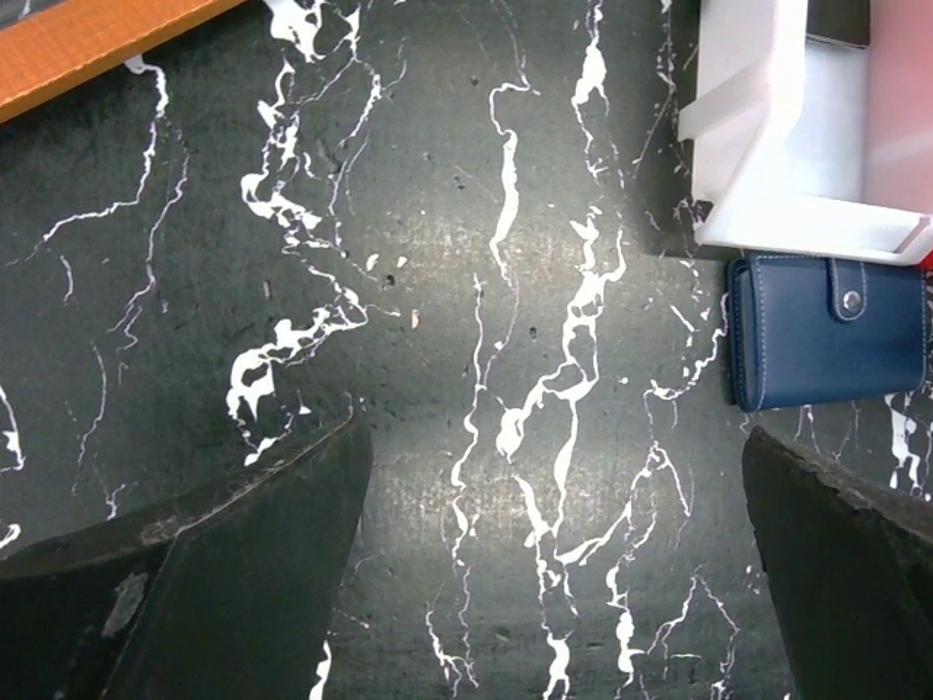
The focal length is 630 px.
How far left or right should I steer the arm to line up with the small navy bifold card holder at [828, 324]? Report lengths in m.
right by 0.130 m
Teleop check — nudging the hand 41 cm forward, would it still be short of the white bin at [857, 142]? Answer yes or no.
no
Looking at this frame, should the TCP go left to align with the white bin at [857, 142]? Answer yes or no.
no
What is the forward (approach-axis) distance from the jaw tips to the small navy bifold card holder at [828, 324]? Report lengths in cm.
12.2 cm
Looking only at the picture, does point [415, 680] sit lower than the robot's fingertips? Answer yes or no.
yes
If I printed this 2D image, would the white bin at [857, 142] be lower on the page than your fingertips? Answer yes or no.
no
